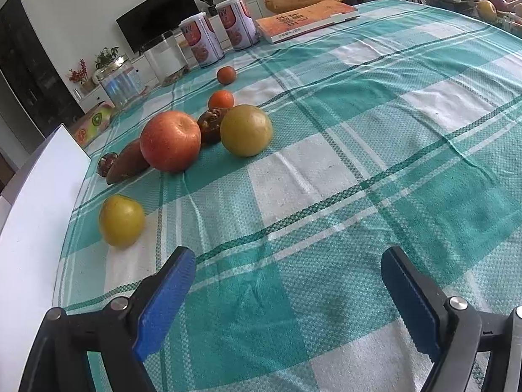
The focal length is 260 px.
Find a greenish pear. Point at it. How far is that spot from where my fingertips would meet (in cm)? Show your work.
Where the fingertips would meet: pixel (289, 250), depth ~ 12.9 cm
Greenish pear: pixel (246, 130), depth ~ 22.1 cm
Ahead = object depth - fingertip depth = 22.1 - 12.9 = 9.2 cm
Right of the fingertips ~ -3.7 cm
Down from the fingertips ~ -7.9 cm
Distance = sqrt(ahead**2 + right**2 + down**2) = sqrt(9.2**2 + (-3.7)**2 + (-7.9)**2) = 12.7 cm
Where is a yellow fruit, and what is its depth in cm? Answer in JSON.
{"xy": [121, 220], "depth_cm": 19.5}
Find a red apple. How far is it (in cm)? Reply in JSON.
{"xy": [170, 140], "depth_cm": 22.9}
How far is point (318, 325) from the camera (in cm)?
12.9
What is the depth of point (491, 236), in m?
0.12
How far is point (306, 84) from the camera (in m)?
0.31
